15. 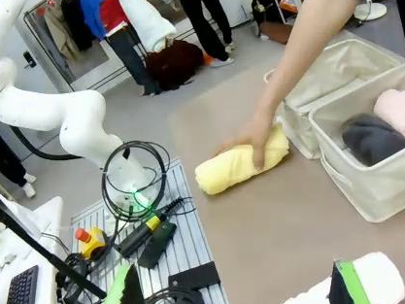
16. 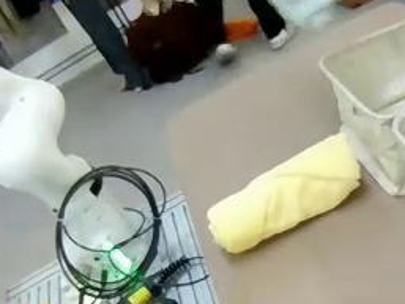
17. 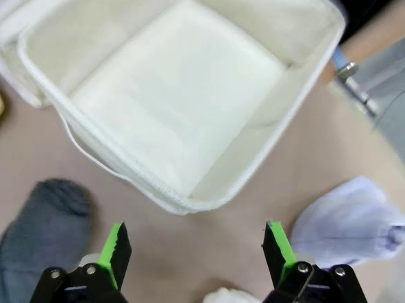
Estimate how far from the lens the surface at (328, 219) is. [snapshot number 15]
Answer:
62.7 centimeters
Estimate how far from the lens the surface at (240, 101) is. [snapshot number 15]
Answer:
108.9 centimeters
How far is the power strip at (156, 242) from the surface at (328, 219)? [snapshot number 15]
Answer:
53.2 centimeters
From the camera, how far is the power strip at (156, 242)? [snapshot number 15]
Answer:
98.4 centimeters
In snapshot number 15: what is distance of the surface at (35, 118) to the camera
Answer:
95.5 centimeters
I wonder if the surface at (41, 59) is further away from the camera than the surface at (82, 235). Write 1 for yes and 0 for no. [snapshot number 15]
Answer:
1
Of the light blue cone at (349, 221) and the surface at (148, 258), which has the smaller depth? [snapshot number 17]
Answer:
the light blue cone at (349, 221)
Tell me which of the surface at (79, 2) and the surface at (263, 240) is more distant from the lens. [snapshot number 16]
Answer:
the surface at (79, 2)
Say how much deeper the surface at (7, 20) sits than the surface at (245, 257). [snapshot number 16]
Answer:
348.8 centimeters
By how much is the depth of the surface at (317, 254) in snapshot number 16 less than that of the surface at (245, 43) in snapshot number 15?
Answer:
304.5 centimeters
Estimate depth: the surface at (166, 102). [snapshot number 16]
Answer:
350.7 centimeters
